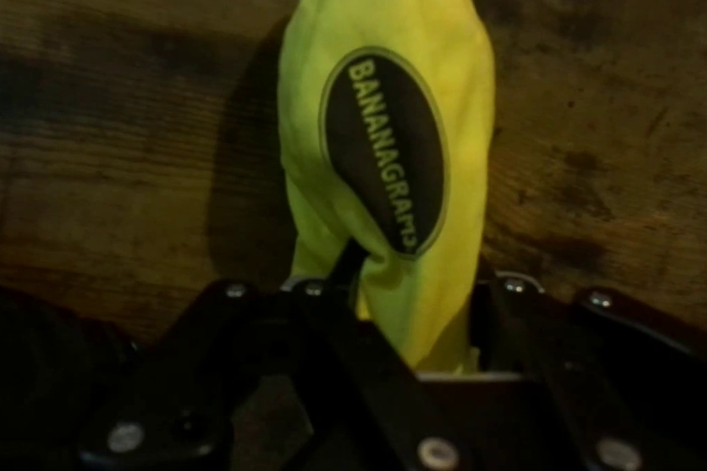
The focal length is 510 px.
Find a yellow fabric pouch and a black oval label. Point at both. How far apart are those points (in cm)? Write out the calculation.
Yellow fabric pouch: at (385, 87), depth ≈ 12.4 cm
Black oval label: at (380, 118), depth ≈ 12.6 cm
Gap in the image plane ≈ 0.7 cm
Depth gap = 12.6 − 12.4 = 0.2 cm
Total distance = √(gap in the image plane² + depth gap²) = √(0.7² + 0.2²) = 0.7 cm
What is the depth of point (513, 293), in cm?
12.6
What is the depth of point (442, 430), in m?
0.073
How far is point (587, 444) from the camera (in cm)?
7.2
